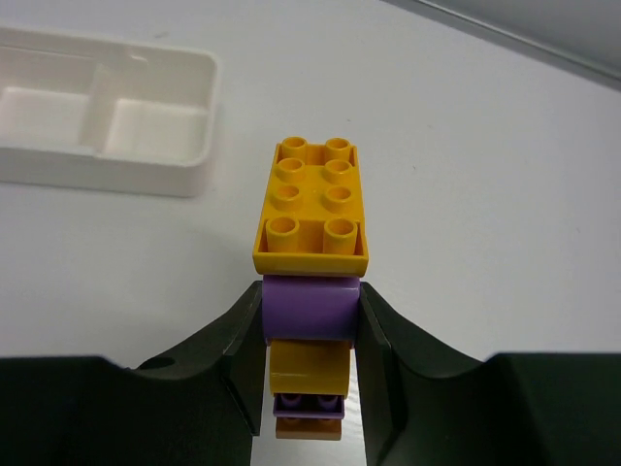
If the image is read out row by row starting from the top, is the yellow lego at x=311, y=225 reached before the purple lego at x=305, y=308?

yes

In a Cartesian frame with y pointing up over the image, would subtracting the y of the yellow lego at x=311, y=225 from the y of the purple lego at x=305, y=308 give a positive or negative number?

negative

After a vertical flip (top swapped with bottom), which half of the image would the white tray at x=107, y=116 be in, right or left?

left

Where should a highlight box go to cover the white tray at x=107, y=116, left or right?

left

